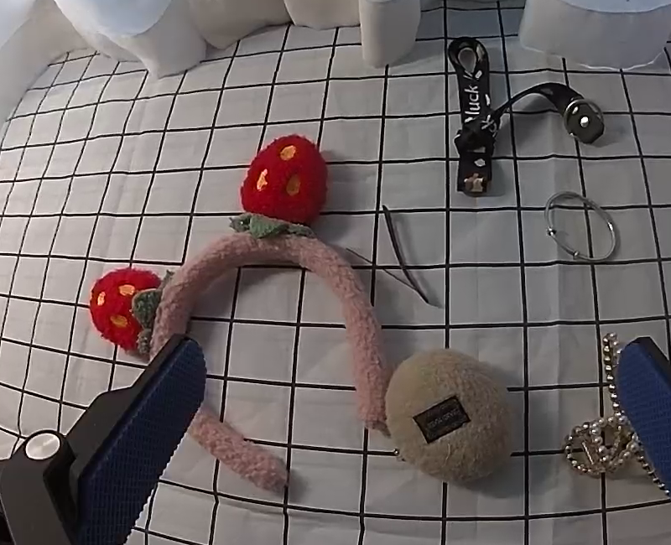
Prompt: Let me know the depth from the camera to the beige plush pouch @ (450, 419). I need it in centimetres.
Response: 24.9

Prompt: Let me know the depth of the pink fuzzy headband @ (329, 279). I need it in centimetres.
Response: 30.9

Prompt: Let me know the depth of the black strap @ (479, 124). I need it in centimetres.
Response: 31.9

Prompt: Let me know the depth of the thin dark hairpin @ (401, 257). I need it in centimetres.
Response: 32.6

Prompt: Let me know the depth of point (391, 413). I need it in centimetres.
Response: 26.4

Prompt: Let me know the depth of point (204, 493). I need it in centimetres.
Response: 30.4

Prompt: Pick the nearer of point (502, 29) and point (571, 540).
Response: point (571, 540)

